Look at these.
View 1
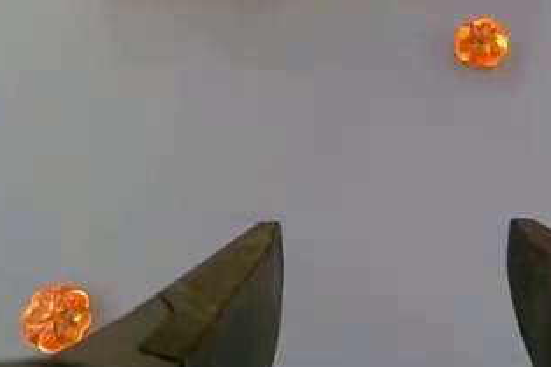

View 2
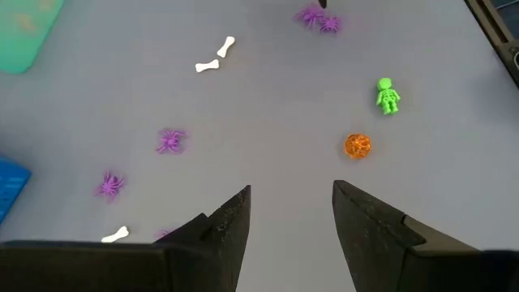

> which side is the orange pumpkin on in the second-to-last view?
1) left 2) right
2)
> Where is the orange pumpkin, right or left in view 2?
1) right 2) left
1)
